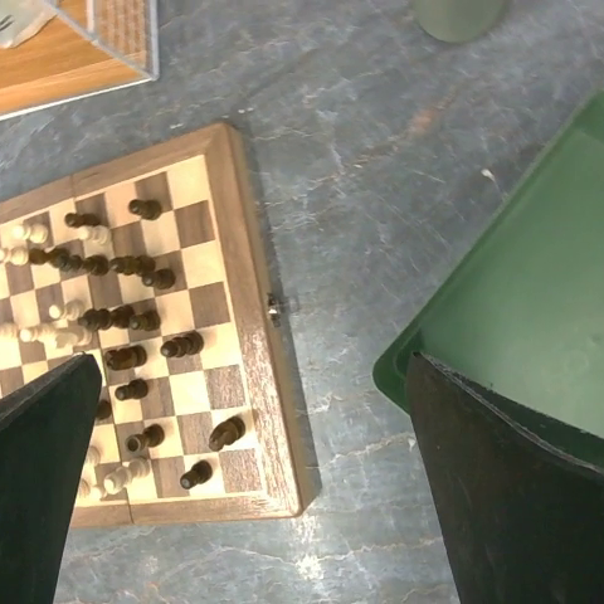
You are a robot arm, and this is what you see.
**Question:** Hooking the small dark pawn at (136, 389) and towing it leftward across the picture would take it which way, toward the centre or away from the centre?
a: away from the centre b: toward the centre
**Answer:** a

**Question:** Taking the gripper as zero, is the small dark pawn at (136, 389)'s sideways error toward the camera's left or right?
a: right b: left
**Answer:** b

